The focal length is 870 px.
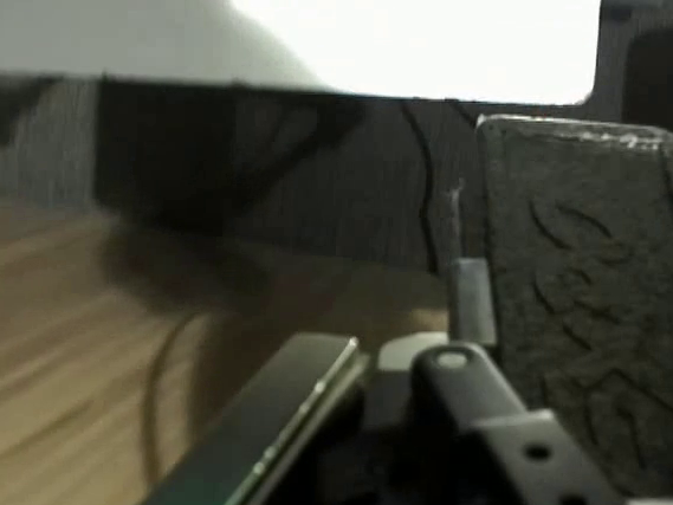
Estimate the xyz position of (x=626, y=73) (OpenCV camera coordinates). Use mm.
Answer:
(418, -259, 1204)

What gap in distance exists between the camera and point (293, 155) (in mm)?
1342

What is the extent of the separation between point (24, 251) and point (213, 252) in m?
0.25

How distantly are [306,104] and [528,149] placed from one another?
116.4 centimetres

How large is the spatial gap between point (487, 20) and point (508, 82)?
0.086ft

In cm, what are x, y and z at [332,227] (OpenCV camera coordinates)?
(-0.3, -3.9, 134.6)

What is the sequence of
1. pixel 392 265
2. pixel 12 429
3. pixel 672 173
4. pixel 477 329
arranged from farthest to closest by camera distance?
1. pixel 392 265
2. pixel 12 429
3. pixel 672 173
4. pixel 477 329

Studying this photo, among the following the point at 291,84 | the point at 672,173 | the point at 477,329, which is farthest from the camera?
the point at 291,84

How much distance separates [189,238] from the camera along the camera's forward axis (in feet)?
4.49

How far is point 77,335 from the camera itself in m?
0.91

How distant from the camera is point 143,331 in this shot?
0.94 meters

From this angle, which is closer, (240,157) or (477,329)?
(477,329)

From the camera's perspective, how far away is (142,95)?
1.39m

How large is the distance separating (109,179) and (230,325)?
530mm

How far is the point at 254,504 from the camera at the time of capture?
3.81 inches

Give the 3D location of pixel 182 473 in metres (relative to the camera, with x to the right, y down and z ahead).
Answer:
(-0.017, 0.025, 0.103)

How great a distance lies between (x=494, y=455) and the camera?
0.309ft

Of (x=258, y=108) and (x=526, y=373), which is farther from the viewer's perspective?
(x=258, y=108)

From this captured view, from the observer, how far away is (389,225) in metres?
1.32

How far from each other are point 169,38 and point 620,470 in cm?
30.3

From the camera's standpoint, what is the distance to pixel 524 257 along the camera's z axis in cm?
16.4

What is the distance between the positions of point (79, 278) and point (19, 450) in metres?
0.45

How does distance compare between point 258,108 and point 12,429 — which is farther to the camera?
point 258,108
